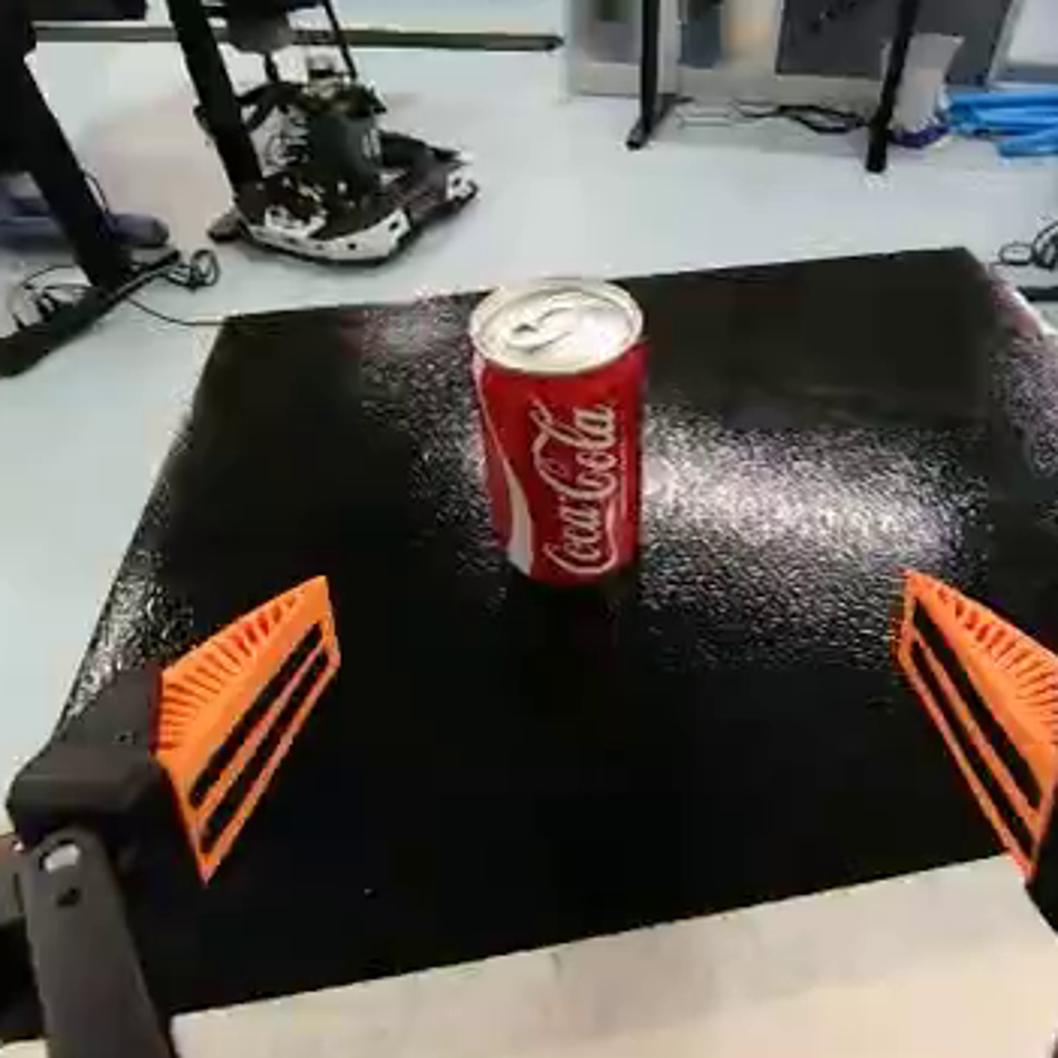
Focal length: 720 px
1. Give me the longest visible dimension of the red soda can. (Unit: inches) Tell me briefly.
I make the red soda can about 4.4in.
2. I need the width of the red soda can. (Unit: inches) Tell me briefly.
Roughly 2.1in.
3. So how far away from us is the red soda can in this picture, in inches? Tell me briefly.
About 9.3in from the camera.
